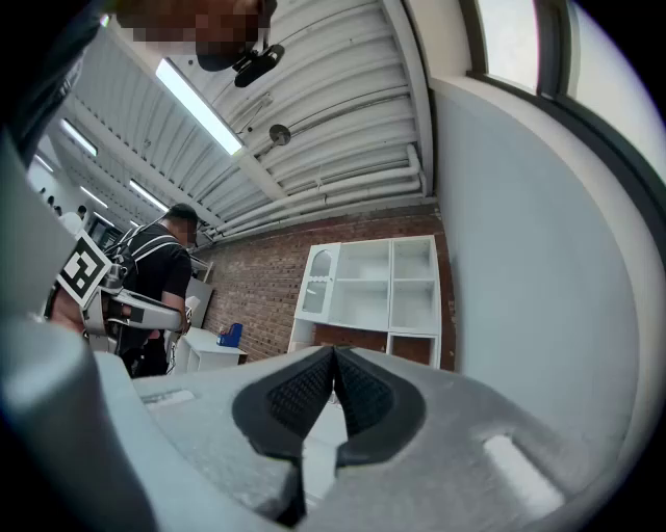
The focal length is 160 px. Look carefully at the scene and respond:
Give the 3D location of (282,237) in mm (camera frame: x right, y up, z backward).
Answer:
(-760, 392, -2221)

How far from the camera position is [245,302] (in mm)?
1940

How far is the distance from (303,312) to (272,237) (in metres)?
1.609

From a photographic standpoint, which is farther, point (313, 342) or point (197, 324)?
point (197, 324)

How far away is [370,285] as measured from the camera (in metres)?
1.122

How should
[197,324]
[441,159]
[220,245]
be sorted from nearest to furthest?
[441,159] → [197,324] → [220,245]

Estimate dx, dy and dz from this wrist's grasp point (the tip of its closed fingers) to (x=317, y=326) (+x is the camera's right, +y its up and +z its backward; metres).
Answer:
(-0.143, -0.529, -1.274)

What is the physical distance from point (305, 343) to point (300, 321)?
188 mm

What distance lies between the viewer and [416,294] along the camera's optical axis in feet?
3.536

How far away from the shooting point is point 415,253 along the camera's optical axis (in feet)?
3.829

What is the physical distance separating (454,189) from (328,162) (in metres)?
1.361

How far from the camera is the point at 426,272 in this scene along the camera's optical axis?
1.122m

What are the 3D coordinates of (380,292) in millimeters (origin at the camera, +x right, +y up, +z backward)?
(371, -230, -1216)

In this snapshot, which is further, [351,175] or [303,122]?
[351,175]

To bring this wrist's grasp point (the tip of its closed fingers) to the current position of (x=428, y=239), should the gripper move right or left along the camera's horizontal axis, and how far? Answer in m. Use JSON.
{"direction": "right", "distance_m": 0.669}

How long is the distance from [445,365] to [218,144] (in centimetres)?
278.1

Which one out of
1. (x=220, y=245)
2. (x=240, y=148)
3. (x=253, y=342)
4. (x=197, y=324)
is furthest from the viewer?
(x=220, y=245)

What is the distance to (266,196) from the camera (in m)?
2.275

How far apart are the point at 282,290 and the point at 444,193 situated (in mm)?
1938

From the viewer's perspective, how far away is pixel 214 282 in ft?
8.446

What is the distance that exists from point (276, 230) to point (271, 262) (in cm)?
61.3

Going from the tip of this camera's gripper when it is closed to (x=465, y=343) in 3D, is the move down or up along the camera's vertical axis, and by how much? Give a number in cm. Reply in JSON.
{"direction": "down", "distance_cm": 42.9}

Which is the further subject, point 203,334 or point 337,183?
point 203,334

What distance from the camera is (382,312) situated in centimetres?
114.1

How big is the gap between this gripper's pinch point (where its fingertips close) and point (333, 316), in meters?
1.046

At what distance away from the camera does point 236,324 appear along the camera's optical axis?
5.638ft

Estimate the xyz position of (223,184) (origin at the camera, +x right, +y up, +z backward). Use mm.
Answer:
(-1837, 1321, -2107)
